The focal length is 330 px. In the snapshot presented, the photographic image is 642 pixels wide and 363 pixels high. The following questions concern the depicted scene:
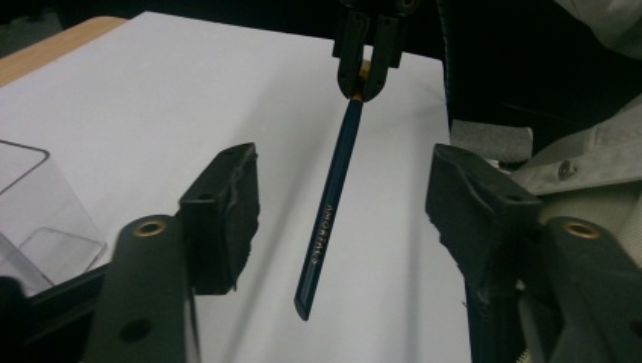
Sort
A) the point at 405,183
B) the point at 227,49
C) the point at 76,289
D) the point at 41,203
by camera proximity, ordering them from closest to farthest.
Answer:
the point at 76,289 < the point at 41,203 < the point at 405,183 < the point at 227,49

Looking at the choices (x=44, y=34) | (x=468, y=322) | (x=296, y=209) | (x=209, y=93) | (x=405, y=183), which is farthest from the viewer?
(x=44, y=34)

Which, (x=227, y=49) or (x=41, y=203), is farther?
(x=227, y=49)

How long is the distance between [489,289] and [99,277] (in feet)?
0.289

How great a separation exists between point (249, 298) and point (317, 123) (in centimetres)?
20.9

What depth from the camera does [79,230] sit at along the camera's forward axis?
0.681ft

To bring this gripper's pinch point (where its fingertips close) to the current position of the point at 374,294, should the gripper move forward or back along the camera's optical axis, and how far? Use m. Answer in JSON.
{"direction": "forward", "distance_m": 0.114}

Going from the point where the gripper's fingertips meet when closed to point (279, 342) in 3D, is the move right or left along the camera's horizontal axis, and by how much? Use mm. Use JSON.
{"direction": "left", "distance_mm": 35}

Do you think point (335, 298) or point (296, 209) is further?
point (296, 209)

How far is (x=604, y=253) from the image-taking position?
0.208ft

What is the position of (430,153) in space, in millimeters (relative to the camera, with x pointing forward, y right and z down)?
(341, 114, -29)

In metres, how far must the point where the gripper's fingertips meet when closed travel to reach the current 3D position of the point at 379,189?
0.191

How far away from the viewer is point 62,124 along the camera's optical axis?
32.9 centimetres

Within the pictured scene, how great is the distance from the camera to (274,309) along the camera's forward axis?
8.38 inches

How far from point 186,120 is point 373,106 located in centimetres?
21.4

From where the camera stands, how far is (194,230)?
0.244ft

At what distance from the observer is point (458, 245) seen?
0.090 meters

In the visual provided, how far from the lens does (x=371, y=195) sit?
11.49 inches

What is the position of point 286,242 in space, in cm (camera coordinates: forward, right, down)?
(25.0, -2.6, 4.6)

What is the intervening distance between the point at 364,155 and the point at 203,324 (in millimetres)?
209

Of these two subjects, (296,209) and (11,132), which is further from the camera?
(11,132)

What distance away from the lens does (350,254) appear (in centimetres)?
24.7

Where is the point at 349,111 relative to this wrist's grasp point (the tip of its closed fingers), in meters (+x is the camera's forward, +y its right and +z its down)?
(0.049, 0.004, -0.036)

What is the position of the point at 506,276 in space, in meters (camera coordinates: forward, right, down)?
(0.078, 0.045, 0.023)

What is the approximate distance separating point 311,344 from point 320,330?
10mm

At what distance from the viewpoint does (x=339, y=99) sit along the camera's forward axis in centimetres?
40.4

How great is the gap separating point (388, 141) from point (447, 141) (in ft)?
0.222
